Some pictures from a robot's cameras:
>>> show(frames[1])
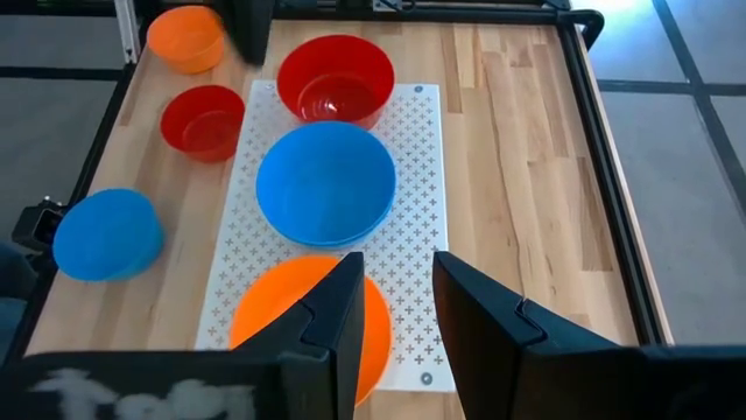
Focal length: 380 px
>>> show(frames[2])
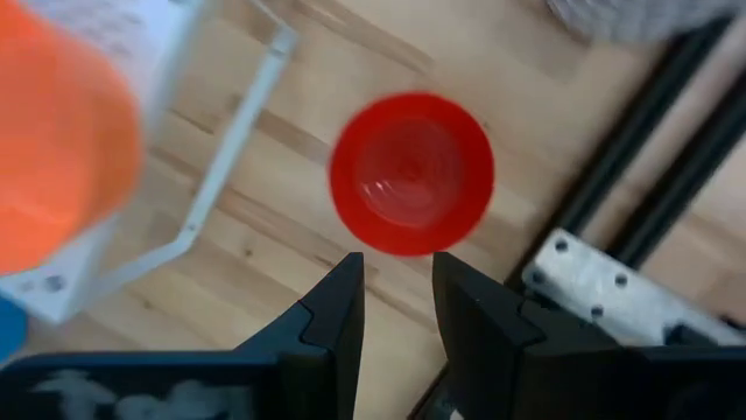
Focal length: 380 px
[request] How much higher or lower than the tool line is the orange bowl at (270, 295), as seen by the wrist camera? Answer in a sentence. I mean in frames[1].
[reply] The gripper-frame vertical offset from the gripper line to the orange bowl at (270, 295) comes out to 12 cm down.
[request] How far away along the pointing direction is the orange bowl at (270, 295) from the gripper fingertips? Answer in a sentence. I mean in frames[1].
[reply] The along-axis distance from the fingertips to the orange bowl at (270, 295) works out to 16 cm.
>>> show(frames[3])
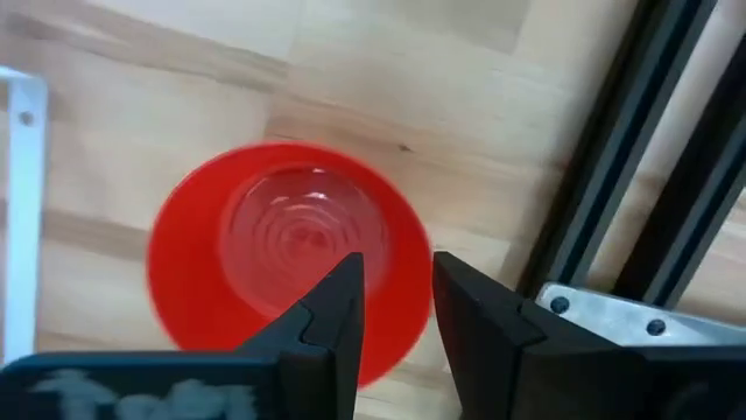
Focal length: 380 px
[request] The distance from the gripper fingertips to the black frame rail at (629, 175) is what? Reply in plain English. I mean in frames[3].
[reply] Distance from the fingertips to the black frame rail at (629, 175): 13 cm.
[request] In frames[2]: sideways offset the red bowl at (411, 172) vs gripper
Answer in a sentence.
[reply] The TCP must translate sideways to align with the red bowl at (411, 172), by 2 cm right.
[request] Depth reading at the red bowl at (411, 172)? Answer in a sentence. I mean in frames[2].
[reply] The red bowl at (411, 172) has a depth from the camera of 31 cm.
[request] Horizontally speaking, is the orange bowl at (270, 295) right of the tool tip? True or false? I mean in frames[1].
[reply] false
